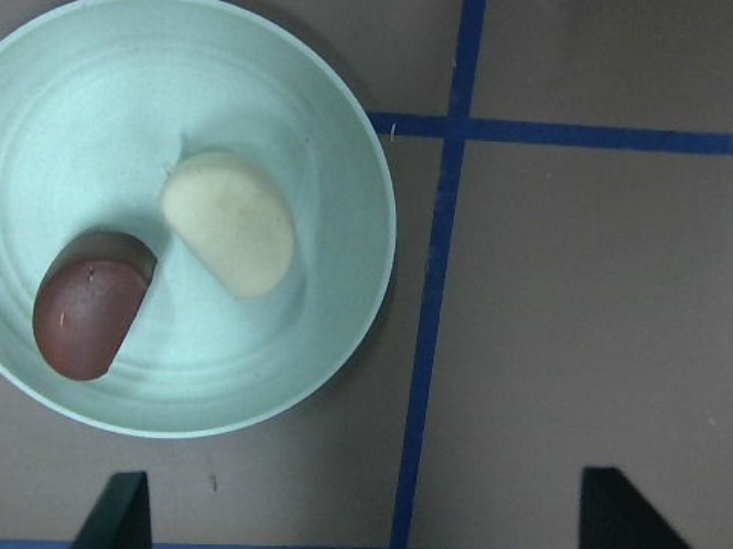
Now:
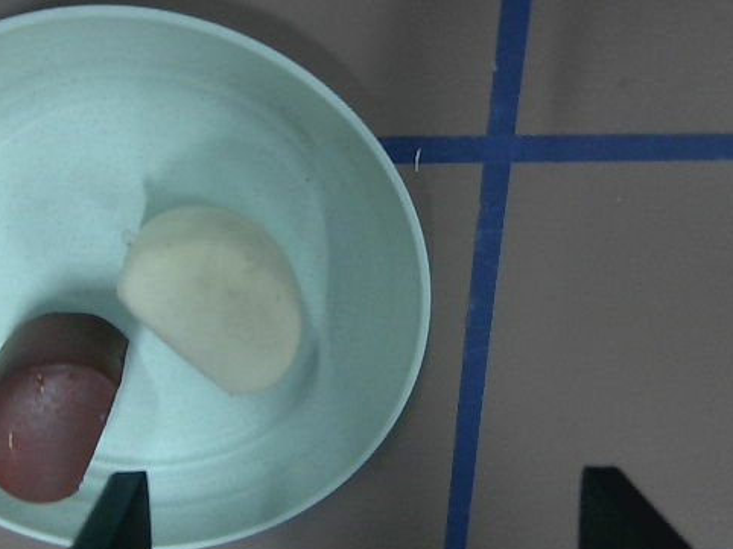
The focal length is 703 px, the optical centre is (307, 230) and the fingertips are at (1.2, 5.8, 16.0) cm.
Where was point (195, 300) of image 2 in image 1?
[215, 215]
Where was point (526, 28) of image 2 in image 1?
[479, 36]
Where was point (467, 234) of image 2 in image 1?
[429, 195]
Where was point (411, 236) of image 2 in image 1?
[383, 187]
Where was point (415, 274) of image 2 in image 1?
[385, 218]
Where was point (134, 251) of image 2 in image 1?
[172, 176]
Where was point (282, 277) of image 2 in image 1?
[282, 206]
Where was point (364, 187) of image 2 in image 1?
[350, 147]
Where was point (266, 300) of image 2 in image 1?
[269, 220]
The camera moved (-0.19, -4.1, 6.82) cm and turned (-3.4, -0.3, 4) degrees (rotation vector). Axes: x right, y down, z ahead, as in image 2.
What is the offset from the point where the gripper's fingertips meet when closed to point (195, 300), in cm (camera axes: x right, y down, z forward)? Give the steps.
Same point in image 1: (215, 215)
Lens distortion: small
With the camera's turn undone = (215, 215) rotated by (3.4, 0.3, -4) degrees = (216, 180)
Shift in y = 180 - 300 = -120 px
Pixels from centre = 180 - 230 = -50 px
Depth = (focal length * move down - pixels from centre * move ahead) / shift = (703 * (-4.1) - (-50) * 6.82) / (-120) = (-2882.3 - (-341)) / (-120) = -2541.3 / (-120) = 21.2 cm
Right of the camera = (x - centre x) * depth / focal length = (195 - 307) * 21.2 / 703 = -3.4 cm
Down from the camera = (y - centre y) * depth / focal length = (300 - 230) * 21.2 / 703 = 2.1 cm
From the fingertips = (right, down, depth) - fingertips = (-3.4, 2.1, 21.2) - (1.2, 5.8, 16.0) = (-4.6, -3.7, 5.2) cm
Would the fingertips close on that exact spot? no
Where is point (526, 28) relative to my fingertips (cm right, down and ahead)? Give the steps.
Same point in image 1: (479, 36)
Lens distortion: small
With the camera's turn undone = (479, 36) rotated by (3.4, 0.3, -4) degrees = (470, -22)
Shift in x = 470 - 526 = -56 px
Pixels from centre = 470 - 307 = 163 px
Depth = (focal length * move right - pixels from centre * move ahead) / shift = (703 * (-0.19) - 163 * 6.82) / (-56) = (-133.57 - 1111.66) / (-56) = -1245.23 / (-56) = 22.2 cm
Right of the camera = (x - centre x) * depth / focal length = (526 - 307) * 22.2 / 703 = 6.9 cm
Down from the camera = (y - centre y) * depth / focal length = (28 - 230) * 22.2 / 703 = -6.4 cm
From the fingertips = (right, down, depth) - fingertips = (6.9, -6.4, 22.2) - (1.2, 5.8, 16.0) = (5.7, -12.2, 6.2) cm
Would the fingertips close on that exact spot? no
